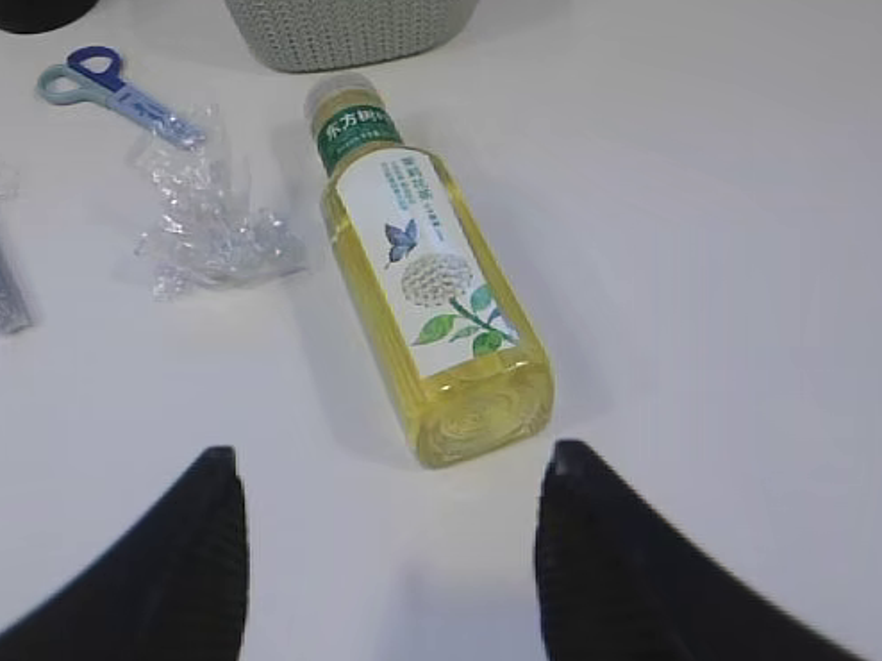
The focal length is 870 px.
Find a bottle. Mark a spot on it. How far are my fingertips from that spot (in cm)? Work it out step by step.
Where the fingertips would meet: at (386, 469), depth ≈ 12.1 cm
Bottle: at (465, 367), depth ≈ 31.8 cm
Ahead = object depth − fingertip depth = 31.8 − 12.1 = 19.7 cm
Right of the fingertips ≈ 2.7 cm
Down from the fingertips ≈ 0.4 cm
Straight-line distance = √(ahead² + right² + down²) = √(19.7² + 2.7² + 0.4²) = 19.9 cm
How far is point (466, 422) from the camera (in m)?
0.330
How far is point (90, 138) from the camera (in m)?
0.505
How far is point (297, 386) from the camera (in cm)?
39.3
